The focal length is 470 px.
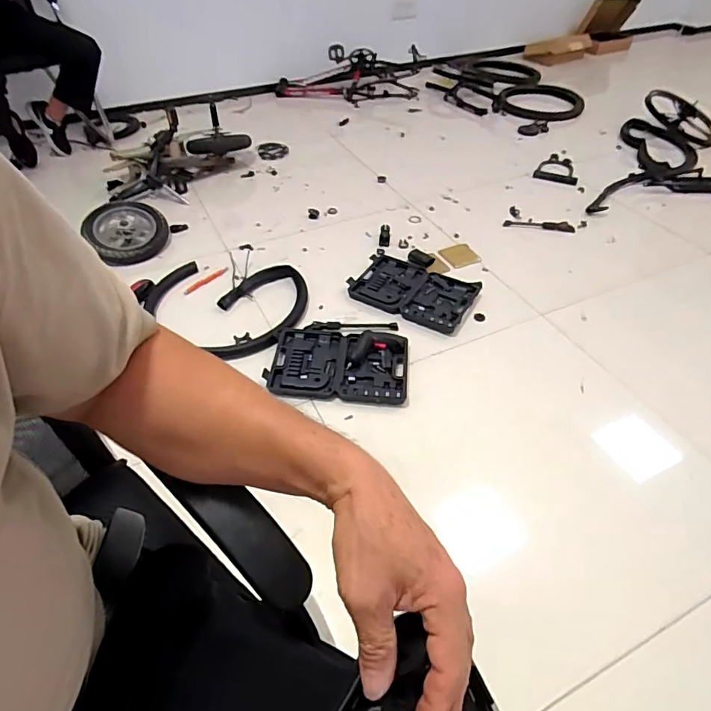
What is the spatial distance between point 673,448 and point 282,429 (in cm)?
113.7

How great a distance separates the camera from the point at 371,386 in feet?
4.181

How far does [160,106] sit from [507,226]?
1.834 meters

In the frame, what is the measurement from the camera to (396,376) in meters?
1.282

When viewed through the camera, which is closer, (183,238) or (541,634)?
(541,634)

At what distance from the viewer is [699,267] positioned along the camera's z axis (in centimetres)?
165.3

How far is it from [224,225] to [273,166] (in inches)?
14.22

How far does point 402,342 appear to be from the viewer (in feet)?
4.470

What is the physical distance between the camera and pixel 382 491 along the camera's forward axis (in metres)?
0.308

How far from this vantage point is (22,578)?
26.6 cm

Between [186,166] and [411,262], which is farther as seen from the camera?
[186,166]

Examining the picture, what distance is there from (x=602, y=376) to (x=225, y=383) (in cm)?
123.3

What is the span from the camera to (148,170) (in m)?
2.008

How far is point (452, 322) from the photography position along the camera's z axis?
145.2 cm

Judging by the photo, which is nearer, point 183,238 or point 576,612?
point 576,612

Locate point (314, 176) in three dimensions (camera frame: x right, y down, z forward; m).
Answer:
(-0.194, -0.827, 2.176)

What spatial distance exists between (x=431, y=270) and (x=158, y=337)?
4.688 feet

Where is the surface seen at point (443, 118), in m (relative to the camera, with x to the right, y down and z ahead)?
(0.479, -1.296, 2.608)

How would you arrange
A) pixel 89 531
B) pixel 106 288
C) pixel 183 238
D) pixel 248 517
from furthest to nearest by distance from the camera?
pixel 183 238
pixel 89 531
pixel 248 517
pixel 106 288

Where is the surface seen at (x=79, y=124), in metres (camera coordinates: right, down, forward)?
(-1.379, -1.153, 2.313)

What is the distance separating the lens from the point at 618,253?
1.715 m

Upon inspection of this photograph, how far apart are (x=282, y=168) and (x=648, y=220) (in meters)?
1.551

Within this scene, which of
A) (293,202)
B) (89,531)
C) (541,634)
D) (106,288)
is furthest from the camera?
(293,202)
